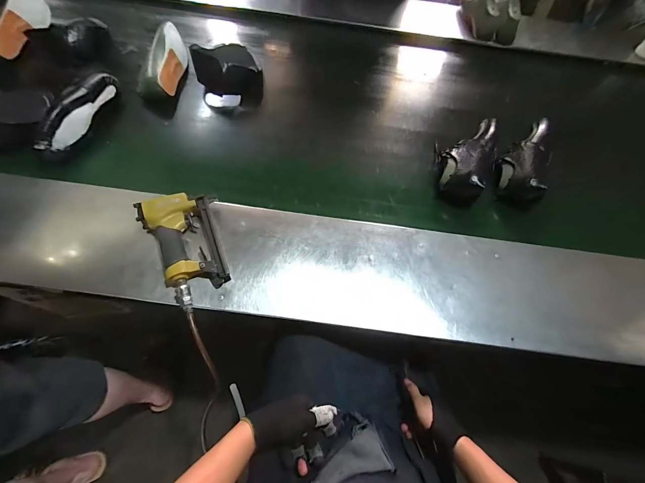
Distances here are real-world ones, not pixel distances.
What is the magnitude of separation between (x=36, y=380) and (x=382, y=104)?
1352 mm

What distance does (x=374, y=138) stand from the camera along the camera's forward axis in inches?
29.86

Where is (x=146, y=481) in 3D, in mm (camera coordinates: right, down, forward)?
(-577, 785, 981)

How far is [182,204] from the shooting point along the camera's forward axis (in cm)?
57.3

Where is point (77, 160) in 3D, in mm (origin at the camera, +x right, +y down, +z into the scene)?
(-559, -184, 683)

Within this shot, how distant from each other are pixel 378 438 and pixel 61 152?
0.867 m

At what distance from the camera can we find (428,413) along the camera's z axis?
52.3 centimetres

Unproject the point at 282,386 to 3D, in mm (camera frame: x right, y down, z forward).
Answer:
(-76, 278, 574)

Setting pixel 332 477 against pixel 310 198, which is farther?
pixel 310 198

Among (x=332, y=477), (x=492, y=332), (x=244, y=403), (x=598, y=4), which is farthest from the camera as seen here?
(x=598, y=4)

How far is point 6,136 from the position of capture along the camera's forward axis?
0.587 meters

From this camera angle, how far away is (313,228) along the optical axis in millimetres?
609

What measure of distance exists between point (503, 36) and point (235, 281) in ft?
3.645

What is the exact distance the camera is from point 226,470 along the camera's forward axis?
38.5cm

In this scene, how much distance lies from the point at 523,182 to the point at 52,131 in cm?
102.5

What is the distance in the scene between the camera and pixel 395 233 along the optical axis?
623 mm

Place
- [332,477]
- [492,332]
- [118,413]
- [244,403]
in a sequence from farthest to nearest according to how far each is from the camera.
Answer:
1. [118,413]
2. [244,403]
3. [492,332]
4. [332,477]

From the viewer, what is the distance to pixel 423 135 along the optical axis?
2.567 feet

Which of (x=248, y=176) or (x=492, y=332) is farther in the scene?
(x=248, y=176)

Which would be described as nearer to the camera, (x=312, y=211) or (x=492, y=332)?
(x=492, y=332)

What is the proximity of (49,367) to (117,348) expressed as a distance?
1.555 feet

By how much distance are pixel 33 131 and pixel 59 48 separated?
1.192 feet

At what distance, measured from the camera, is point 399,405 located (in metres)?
0.588
